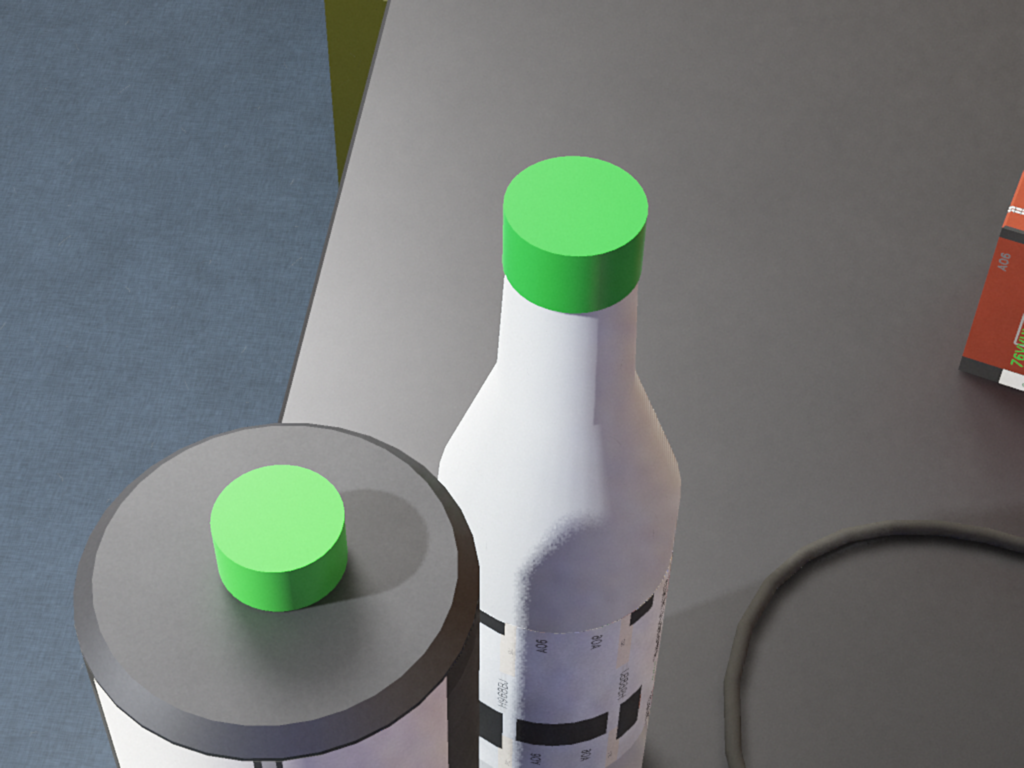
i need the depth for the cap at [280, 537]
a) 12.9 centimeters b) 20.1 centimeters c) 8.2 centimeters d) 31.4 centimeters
d
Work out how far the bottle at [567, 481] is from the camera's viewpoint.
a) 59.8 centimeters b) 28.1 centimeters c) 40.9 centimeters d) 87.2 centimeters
c
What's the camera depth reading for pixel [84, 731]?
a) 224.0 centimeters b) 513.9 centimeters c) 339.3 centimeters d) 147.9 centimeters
d
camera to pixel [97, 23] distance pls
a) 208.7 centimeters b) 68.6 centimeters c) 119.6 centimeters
a
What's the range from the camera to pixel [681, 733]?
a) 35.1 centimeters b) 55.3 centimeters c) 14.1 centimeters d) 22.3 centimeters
b
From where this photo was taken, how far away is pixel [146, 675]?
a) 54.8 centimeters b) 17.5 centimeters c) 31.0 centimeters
c
